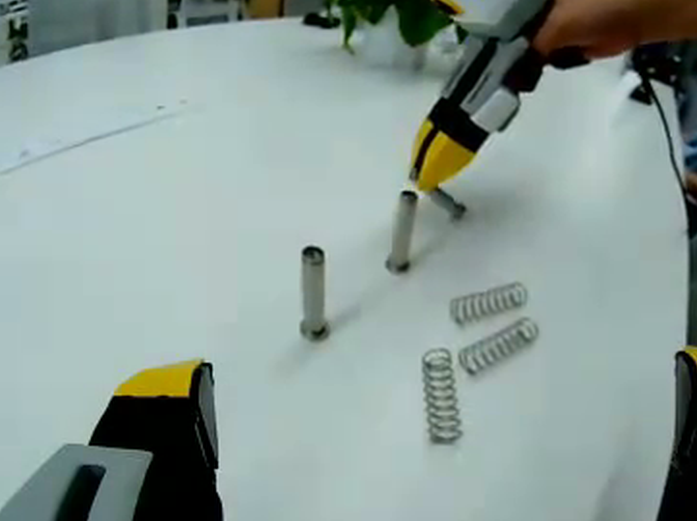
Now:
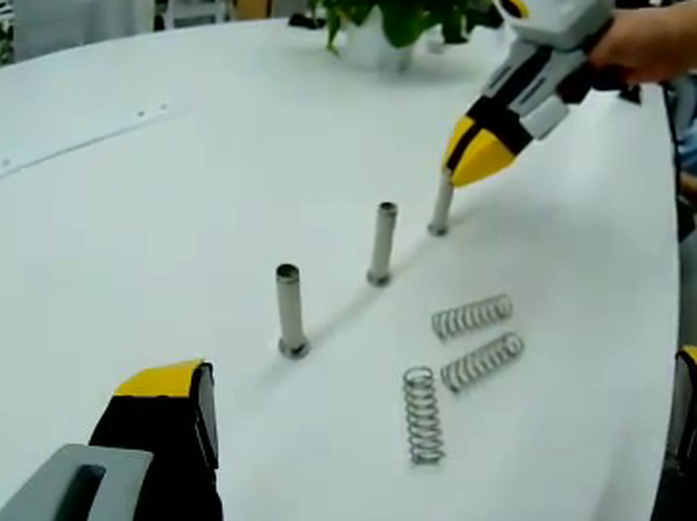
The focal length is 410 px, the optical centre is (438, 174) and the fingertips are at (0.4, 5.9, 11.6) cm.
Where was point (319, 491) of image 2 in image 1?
[337, 470]
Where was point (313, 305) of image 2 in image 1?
[334, 291]
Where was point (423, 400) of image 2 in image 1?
[441, 381]
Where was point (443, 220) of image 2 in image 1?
[458, 211]
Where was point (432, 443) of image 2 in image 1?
[450, 423]
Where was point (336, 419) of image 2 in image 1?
[356, 400]
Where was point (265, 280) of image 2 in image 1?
[285, 266]
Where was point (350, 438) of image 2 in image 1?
[369, 419]
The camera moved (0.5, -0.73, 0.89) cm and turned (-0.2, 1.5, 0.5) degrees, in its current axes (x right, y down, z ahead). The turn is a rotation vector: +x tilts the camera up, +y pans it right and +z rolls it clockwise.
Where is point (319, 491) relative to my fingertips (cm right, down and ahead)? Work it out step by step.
In image 1: (337, 470)
Lens distortion: too large to triangulate
Depth: about 13.5 cm
Right of the camera: about -5.3 cm
Down from the camera: about 14.0 cm
From the fingertips = (right, down, depth) - fingertips = (-5.3, 14.0, 13.5) - (0.4, 5.9, 11.6) = (-5.7, 8.1, 1.9) cm
If I closed now, would that point be between the fingertips? no
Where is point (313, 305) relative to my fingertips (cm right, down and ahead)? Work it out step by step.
In image 1: (334, 291)
Lens distortion: too large to triangulate
Depth: about 23.7 cm
Right of the camera: about -7.8 cm
Down from the camera: about 8.2 cm
From the fingertips = (right, down, depth) - fingertips = (-7.8, 8.2, 23.7) - (0.4, 5.9, 11.6) = (-8.2, 2.3, 12.1) cm
If I closed now, would that point be between the fingertips? no
